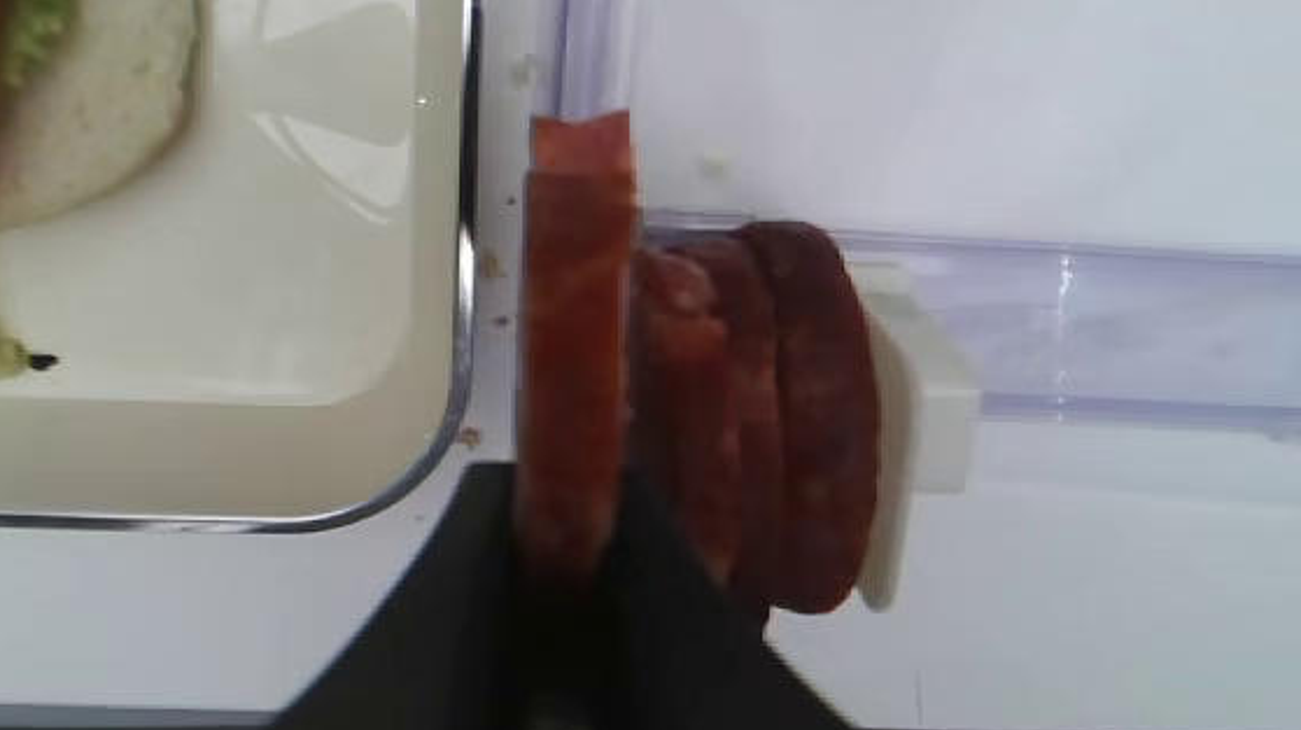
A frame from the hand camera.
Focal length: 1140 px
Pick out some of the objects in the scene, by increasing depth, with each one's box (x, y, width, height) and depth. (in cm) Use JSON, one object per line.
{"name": "red sausage slice", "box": [515, 114, 122, 471], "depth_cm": 8.6}
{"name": "red sausage slice", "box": [632, 250, 112, 338], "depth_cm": 14.2}
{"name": "red sausage slice", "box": [737, 224, 144, 389], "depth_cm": 15.2}
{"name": "red sausage slice", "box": [676, 238, 110, 382], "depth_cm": 15.4}
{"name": "white plastic container", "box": [646, 212, 336, 399], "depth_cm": 16.3}

